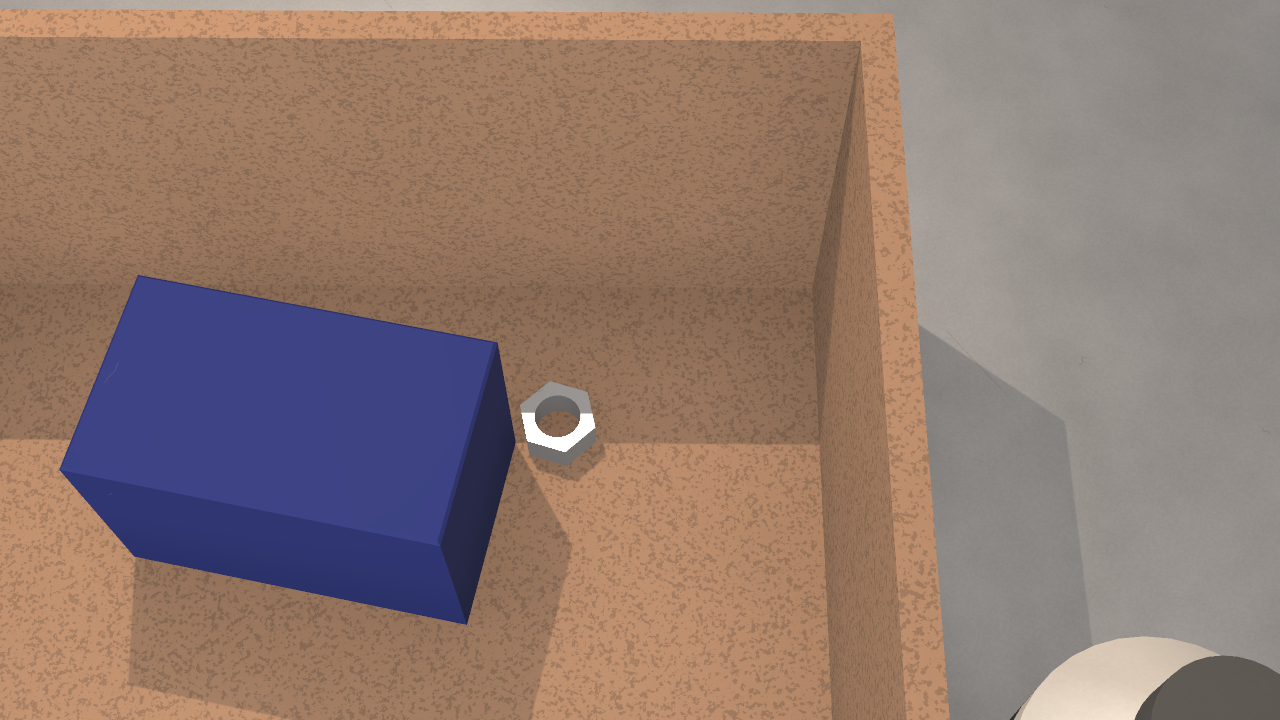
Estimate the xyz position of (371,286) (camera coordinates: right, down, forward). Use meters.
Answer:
(-0.080, -0.022, 0.468)

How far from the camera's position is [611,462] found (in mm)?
443

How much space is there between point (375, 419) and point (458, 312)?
9.0 cm

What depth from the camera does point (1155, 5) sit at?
518 mm

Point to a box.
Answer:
(297, 447)

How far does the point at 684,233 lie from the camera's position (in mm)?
440

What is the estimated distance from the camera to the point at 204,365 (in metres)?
0.39

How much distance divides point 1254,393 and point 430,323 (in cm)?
24.0

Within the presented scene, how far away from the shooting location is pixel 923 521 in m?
0.31

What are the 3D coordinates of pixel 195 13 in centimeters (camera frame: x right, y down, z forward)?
(-10.4, -8.1, 36.7)

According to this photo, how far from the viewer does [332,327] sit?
0.39 meters

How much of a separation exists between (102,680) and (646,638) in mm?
144

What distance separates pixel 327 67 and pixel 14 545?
16.6 cm

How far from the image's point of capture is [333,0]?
1.707 feet

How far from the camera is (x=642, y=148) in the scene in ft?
1.32

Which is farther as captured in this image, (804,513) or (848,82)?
(804,513)

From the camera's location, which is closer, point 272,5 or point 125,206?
point 125,206

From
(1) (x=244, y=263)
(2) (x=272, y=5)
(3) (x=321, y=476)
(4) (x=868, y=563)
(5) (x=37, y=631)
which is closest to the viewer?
(4) (x=868, y=563)
